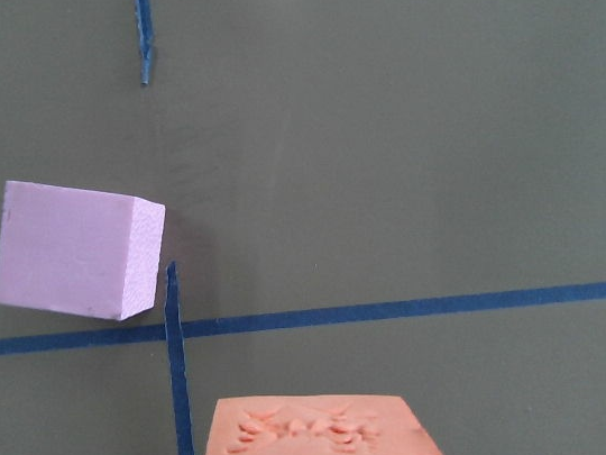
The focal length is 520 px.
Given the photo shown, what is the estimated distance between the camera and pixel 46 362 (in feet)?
0.971

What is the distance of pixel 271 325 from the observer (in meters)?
0.302

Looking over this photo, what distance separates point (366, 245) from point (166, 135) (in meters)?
0.133

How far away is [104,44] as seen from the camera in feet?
0.995

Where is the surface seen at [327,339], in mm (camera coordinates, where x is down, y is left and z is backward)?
(65, -14, -302)

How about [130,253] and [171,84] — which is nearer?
[130,253]

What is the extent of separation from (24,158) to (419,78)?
0.235 metres

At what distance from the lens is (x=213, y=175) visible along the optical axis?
30.4 centimetres

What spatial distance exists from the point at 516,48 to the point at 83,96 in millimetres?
254

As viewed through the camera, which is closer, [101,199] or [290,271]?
[101,199]

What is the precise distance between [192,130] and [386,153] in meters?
0.114

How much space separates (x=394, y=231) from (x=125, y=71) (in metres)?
0.183

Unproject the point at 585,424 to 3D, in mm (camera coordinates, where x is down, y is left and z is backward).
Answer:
(114, -164, -305)

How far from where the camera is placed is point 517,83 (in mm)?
310

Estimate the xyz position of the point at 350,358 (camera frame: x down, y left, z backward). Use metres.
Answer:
(0.076, -0.028, -0.302)

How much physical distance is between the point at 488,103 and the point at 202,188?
0.570 feet

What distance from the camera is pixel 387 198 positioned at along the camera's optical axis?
0.307 m

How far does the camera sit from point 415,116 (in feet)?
1.011

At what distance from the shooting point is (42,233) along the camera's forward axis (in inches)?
9.53

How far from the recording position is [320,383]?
301 millimetres
